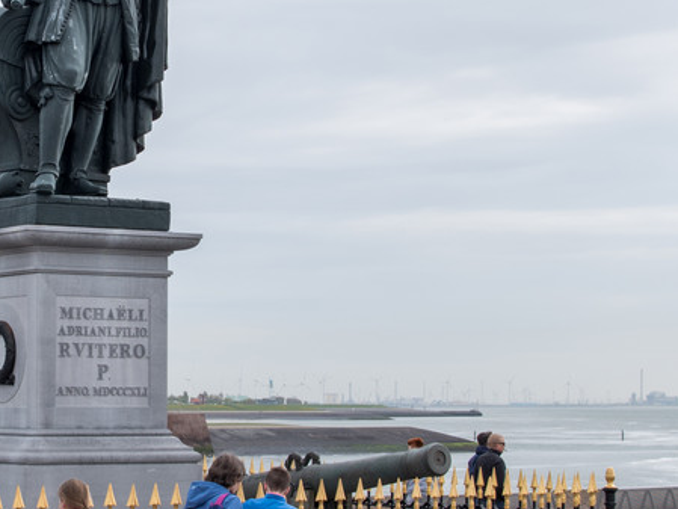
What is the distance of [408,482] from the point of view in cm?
1594

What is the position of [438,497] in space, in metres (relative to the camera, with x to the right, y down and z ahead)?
(0.81, 1.97, 14.30)

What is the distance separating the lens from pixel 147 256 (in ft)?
49.5

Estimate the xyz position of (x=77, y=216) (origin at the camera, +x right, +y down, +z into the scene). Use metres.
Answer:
(-2.22, -0.32, 15.07)

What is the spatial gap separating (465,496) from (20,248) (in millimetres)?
4272

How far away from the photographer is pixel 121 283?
1497 centimetres

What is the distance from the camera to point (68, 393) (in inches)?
580

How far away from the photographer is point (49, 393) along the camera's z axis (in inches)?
576

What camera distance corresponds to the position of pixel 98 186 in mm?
15659

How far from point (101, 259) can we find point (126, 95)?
6.16 feet

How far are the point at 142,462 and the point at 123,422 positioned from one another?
43cm

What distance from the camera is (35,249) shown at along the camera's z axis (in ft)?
48.4

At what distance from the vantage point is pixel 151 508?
42.4 feet

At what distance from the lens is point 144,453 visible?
582 inches

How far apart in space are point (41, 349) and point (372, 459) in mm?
3027

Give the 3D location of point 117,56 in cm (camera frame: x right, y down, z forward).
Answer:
(-196, -175, 1570)
